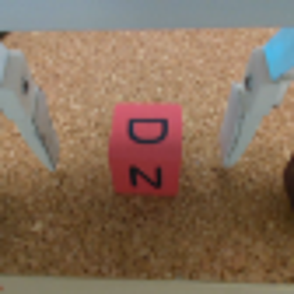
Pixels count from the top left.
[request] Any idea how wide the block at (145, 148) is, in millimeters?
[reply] 33 mm, roughly.
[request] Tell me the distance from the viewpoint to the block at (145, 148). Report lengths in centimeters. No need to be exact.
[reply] Roughly 17 cm from the viewpoint.
